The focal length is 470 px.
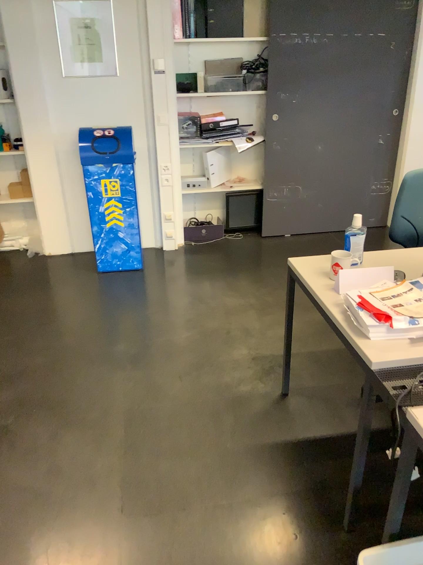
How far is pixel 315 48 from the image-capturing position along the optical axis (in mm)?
3770

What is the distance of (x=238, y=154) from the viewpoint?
4348 millimetres

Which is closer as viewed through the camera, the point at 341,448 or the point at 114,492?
the point at 114,492

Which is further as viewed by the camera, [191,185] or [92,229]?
[191,185]

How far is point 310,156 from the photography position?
4.15m

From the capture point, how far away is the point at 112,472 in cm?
193

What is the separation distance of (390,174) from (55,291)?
123 inches

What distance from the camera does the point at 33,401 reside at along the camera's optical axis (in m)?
2.33

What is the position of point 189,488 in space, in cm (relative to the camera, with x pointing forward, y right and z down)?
(185, -8, 83)

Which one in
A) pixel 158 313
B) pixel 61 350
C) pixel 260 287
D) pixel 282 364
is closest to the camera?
pixel 282 364

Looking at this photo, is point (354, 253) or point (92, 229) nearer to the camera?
point (354, 253)

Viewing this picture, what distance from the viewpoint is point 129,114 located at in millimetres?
3750

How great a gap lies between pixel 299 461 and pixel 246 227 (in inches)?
114

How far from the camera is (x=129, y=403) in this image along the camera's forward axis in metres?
2.32

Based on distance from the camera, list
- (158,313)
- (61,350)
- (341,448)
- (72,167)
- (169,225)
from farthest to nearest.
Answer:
(169,225) → (72,167) → (158,313) → (61,350) → (341,448)

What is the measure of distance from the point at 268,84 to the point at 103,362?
2605 millimetres

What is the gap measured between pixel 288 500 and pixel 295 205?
298 cm

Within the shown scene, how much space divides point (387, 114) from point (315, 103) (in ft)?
2.26

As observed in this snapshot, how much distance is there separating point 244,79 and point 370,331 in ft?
10.2

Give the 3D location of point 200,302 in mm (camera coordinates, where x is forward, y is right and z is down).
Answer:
(3266, -70, 181)

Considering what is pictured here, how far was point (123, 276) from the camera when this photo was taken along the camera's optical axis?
371cm

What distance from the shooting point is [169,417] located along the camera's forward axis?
2227mm

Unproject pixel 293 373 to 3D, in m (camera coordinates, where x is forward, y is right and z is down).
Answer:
(2.50, 0.44, 0.51)
